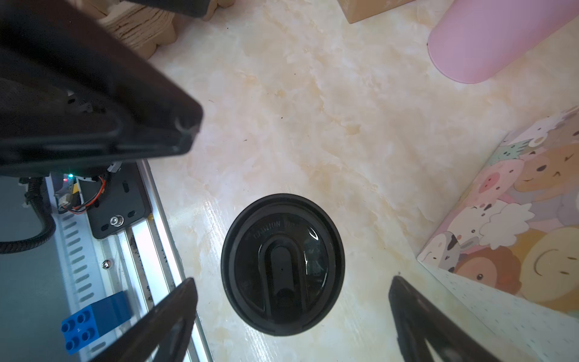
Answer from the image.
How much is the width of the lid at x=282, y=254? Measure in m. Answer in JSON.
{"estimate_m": 0.084}
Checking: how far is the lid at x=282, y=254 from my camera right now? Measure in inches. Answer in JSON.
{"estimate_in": 5.2}
